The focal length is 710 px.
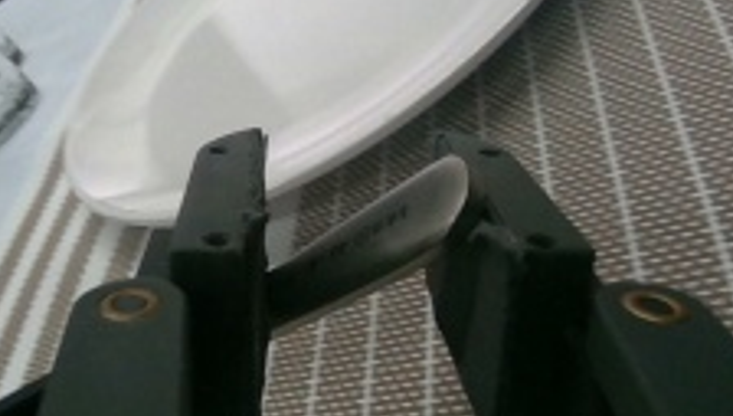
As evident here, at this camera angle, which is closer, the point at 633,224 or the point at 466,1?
the point at 633,224

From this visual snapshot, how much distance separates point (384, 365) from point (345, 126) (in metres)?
0.06

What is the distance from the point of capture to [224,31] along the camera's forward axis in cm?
26.4

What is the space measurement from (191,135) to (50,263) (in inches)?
2.64

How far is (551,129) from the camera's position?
0.518ft

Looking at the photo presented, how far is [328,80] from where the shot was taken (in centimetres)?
20.7

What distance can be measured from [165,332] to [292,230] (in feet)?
0.37

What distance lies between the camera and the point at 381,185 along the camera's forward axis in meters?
0.17

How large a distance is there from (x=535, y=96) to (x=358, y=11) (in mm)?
80

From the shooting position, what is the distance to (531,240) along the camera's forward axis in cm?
7.7

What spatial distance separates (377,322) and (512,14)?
0.235 feet

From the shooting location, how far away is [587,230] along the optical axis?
0.454 feet

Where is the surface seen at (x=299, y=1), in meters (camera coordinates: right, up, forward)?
(-0.024, 0.073, 0.247)

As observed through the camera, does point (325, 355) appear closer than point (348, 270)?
No

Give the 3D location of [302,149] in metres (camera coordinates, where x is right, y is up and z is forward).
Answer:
(-0.015, 0.014, 0.166)

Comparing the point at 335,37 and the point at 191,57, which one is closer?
the point at 335,37

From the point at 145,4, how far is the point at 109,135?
77 millimetres

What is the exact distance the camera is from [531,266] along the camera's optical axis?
7.5 centimetres

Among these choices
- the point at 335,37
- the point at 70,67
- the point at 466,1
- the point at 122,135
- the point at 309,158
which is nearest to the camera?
the point at 309,158

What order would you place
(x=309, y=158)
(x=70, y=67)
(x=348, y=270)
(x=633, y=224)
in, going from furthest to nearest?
1. (x=70, y=67)
2. (x=309, y=158)
3. (x=633, y=224)
4. (x=348, y=270)

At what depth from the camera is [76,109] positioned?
10.13 inches

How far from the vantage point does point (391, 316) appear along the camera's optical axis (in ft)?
0.49

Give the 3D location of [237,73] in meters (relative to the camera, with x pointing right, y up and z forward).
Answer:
(-0.045, 0.046, 0.239)
